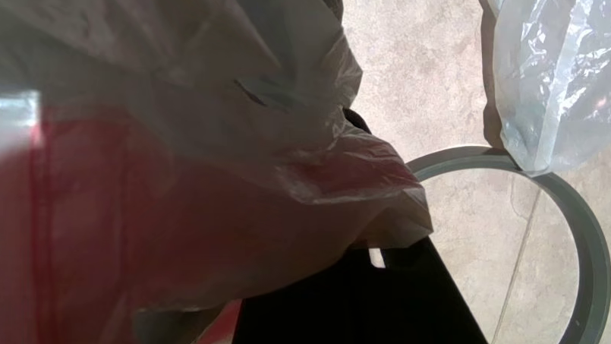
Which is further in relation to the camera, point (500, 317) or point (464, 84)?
point (500, 317)

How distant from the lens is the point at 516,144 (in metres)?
0.358

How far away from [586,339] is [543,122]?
0.692ft

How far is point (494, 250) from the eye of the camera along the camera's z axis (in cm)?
41.8

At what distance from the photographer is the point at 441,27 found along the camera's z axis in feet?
1.185

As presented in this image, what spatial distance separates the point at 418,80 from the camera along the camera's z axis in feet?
1.209

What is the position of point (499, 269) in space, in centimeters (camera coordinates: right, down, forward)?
(16.2, 8.1, 42.4)

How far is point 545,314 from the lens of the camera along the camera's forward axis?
443mm

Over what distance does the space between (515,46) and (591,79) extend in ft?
0.169

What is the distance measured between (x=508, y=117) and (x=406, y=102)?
73 mm

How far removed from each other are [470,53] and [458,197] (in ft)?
0.373

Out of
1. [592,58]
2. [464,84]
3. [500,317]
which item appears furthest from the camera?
[500,317]

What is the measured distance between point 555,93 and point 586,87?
18 mm

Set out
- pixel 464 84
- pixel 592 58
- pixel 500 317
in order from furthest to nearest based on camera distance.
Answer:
pixel 500 317 > pixel 464 84 > pixel 592 58

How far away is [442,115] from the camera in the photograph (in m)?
0.379

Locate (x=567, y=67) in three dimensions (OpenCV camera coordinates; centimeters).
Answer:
(17.2, -6.9, 32.5)

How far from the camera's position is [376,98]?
365 mm

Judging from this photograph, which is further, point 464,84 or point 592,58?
point 464,84

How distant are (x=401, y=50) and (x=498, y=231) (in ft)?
0.565

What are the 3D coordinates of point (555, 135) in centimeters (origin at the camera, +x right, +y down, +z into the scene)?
(17.0, -2.5, 33.9)

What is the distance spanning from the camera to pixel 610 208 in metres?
0.427

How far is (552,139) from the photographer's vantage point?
34.1 centimetres
